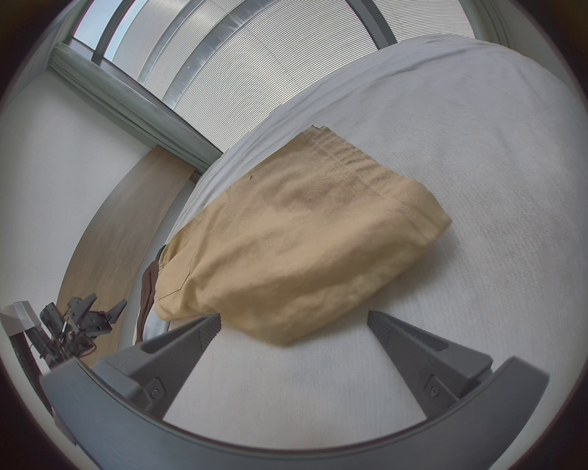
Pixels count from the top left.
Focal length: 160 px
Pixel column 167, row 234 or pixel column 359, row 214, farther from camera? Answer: pixel column 167, row 234
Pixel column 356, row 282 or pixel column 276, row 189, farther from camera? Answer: pixel column 276, row 189
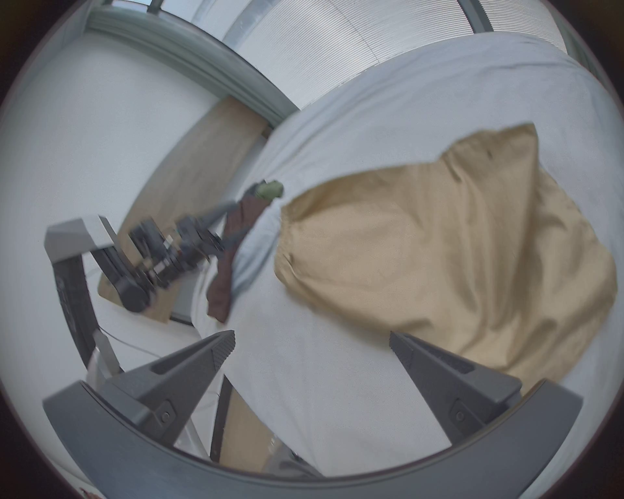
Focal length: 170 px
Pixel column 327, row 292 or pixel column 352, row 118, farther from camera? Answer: pixel column 352, row 118
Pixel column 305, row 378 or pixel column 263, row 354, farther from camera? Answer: pixel column 263, row 354
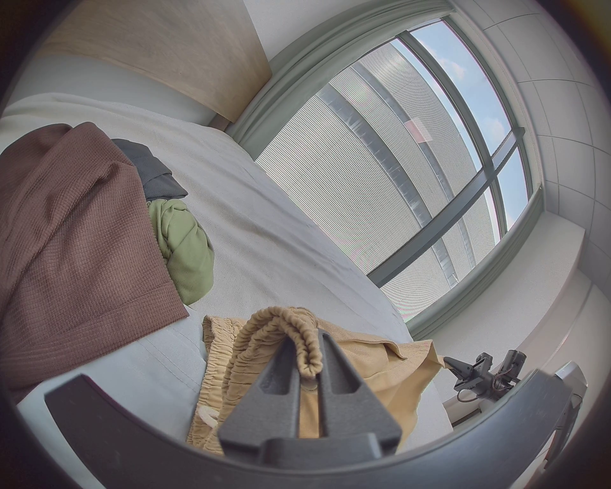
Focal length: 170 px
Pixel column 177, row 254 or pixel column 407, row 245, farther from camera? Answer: pixel column 407, row 245
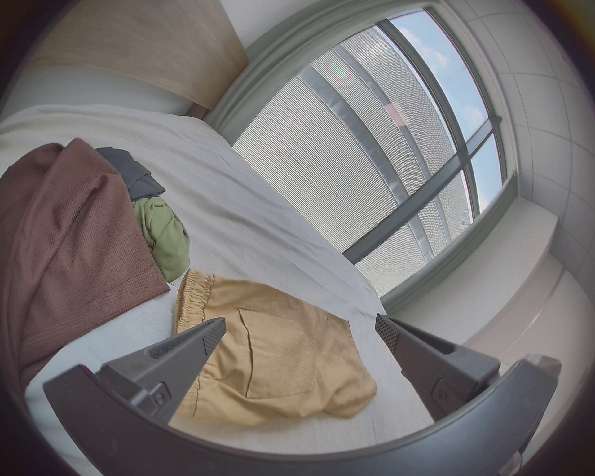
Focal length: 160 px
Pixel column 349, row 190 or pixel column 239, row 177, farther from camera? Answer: pixel column 349, row 190
